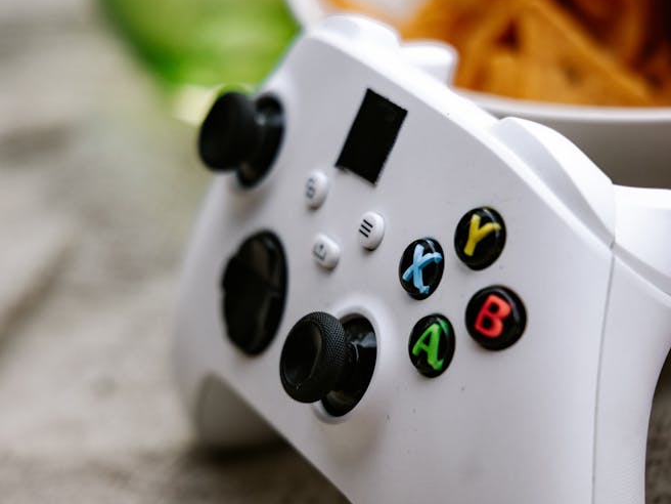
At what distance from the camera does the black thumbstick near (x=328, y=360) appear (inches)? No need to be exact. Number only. 13
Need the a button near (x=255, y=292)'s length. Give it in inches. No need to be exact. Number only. 1
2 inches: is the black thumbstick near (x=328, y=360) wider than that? no
